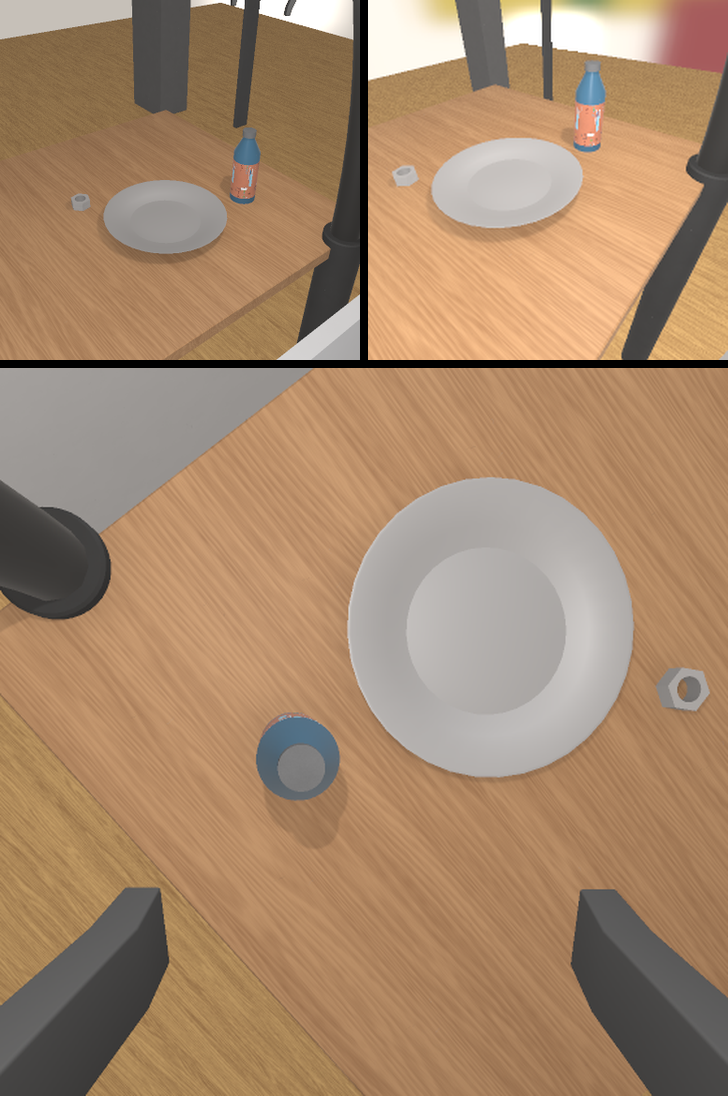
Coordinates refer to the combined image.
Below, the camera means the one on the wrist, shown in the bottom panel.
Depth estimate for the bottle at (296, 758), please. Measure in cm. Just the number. 40.0
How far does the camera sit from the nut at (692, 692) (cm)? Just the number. 61.7
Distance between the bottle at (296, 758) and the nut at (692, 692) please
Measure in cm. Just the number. 42.8
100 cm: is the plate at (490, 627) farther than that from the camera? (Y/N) N
